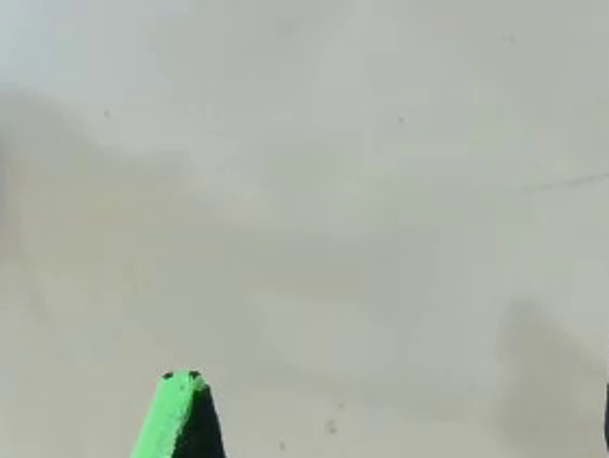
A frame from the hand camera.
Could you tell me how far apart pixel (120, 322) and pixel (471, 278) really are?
0.178 m

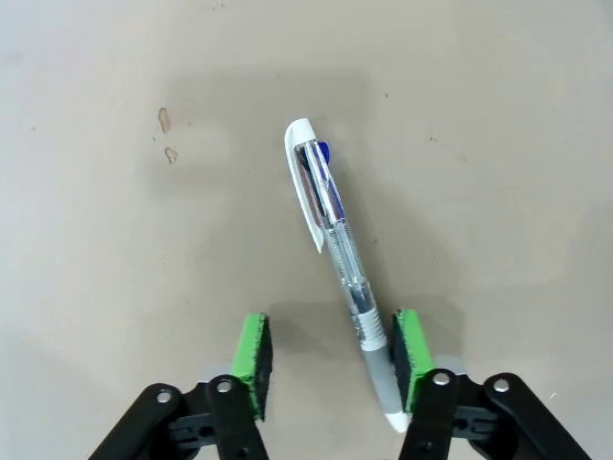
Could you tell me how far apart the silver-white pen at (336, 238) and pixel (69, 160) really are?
0.119 m

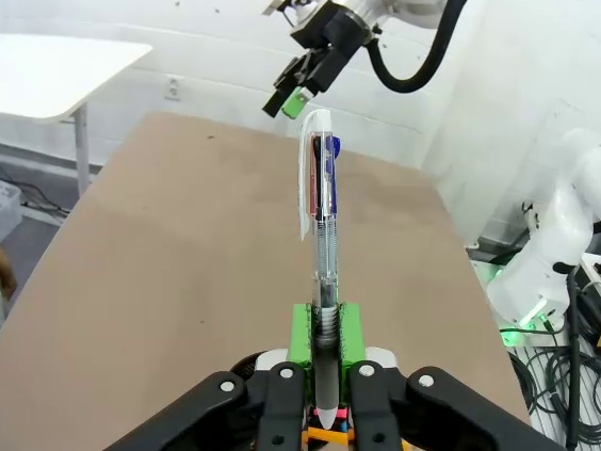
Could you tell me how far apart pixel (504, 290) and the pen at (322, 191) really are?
0.692 m

